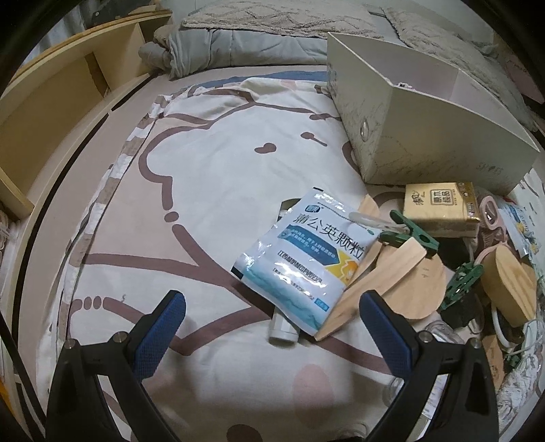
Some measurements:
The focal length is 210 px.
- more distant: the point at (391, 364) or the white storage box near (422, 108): The white storage box near (422, 108).
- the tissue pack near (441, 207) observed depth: 13.0 centimeters.
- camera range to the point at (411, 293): 12.3 centimeters.
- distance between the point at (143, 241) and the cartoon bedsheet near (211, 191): 8.1 centimeters.
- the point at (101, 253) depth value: 15.1 centimeters.
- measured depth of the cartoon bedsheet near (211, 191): 19.5 centimeters.
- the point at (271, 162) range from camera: 21.9 centimeters.
